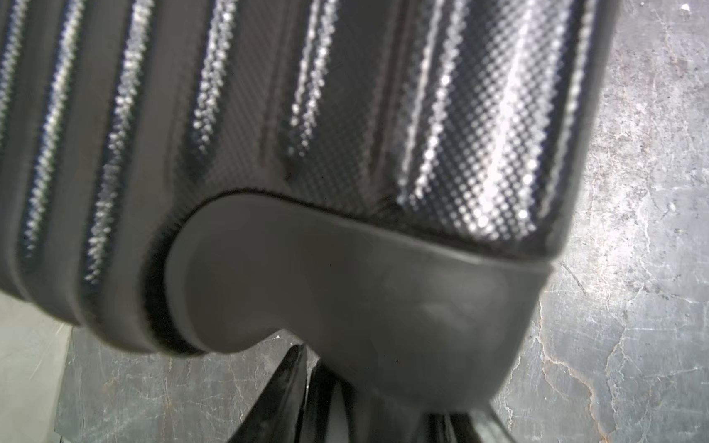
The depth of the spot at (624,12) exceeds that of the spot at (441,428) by 13.1 centimetres.
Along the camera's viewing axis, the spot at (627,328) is 19.9 centimetres out.
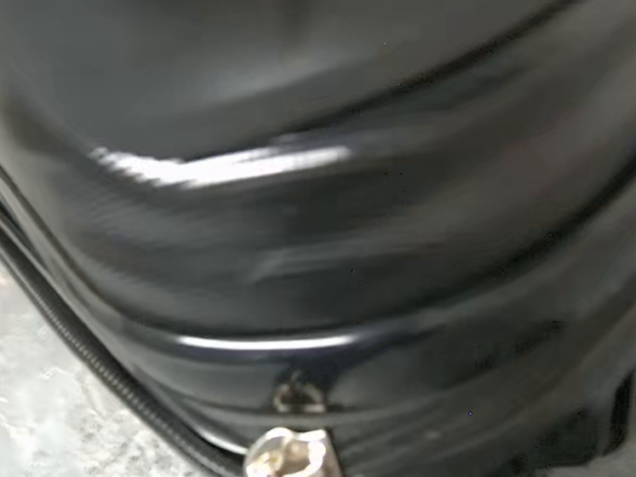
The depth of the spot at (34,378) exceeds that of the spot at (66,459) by 4.0 centimetres.
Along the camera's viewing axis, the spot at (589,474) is 18.4 centimetres out.
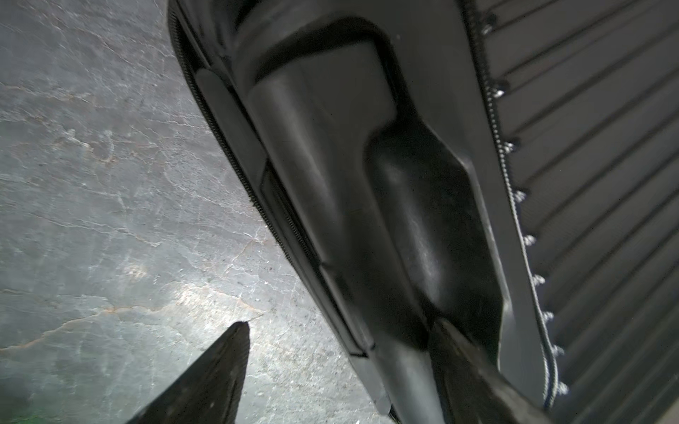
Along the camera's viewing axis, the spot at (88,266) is 21.1 centimetres out.
